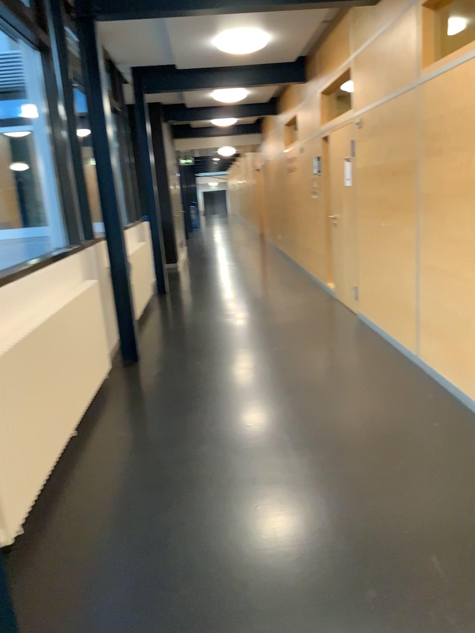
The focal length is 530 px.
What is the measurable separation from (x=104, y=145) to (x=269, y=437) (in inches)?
113

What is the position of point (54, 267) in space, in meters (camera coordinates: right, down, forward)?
(-1.20, -0.28, 3.47)

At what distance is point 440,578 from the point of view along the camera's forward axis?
192 cm

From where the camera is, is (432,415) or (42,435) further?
(432,415)

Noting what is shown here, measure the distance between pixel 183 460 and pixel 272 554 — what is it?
3.02 feet

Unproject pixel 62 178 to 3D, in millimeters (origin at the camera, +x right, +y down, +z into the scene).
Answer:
(-1401, -1056, 4219)

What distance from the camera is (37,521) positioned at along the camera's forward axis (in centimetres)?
243

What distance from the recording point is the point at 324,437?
3.05 metres

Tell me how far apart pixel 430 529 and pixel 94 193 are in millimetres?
3693

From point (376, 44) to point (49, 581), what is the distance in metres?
4.41

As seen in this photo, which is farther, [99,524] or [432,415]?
[432,415]

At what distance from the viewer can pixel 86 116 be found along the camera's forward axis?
4414mm

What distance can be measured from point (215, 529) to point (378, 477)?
0.86 m

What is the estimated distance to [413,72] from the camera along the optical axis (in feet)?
12.1

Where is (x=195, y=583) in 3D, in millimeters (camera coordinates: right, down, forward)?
(-155, 1038, 1990)

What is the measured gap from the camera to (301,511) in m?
2.38

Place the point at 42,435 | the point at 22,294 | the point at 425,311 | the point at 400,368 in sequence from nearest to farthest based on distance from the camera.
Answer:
1. the point at 42,435
2. the point at 22,294
3. the point at 425,311
4. the point at 400,368

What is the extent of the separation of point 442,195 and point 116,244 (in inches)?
107

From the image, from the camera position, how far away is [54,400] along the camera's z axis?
9.54 ft

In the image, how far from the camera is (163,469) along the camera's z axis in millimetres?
2820

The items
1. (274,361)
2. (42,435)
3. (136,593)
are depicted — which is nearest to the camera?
(136,593)

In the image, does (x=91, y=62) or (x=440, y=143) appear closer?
(x=440, y=143)

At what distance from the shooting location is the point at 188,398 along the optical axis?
3789 millimetres
